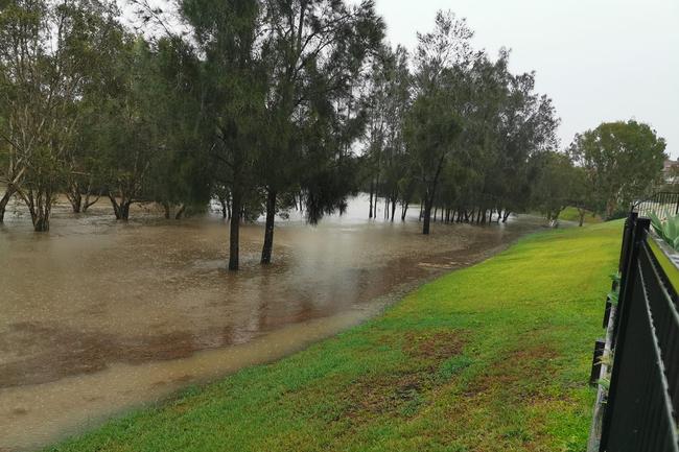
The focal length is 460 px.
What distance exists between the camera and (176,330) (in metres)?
11.3

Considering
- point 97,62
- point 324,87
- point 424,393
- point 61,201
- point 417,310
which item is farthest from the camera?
point 61,201

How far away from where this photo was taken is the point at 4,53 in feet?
77.9

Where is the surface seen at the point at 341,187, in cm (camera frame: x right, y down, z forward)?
(7, -170, 2025)

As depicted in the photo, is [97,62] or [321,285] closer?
[321,285]

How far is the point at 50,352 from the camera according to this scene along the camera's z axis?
959cm

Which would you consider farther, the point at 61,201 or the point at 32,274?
the point at 61,201

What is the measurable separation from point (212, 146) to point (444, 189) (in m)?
26.5

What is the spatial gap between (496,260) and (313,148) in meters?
9.97

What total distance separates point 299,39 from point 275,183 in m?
6.07

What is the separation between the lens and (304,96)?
1872cm

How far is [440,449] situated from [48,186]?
29.3m

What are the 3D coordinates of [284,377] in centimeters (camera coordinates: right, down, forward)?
(-94, 258, 786)

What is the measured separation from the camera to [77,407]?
7395mm

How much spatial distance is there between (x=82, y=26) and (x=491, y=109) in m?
30.6

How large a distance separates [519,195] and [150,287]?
3925cm

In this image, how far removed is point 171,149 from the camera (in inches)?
658

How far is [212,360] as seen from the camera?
31.0ft

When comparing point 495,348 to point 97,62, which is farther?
point 97,62

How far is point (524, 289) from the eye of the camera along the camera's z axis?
1209 centimetres

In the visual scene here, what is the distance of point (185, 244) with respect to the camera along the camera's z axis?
24.8m

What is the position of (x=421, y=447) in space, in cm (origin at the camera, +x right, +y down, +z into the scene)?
(85, 228, 475)

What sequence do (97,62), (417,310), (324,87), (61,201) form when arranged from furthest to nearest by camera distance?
(61,201) > (97,62) > (324,87) > (417,310)
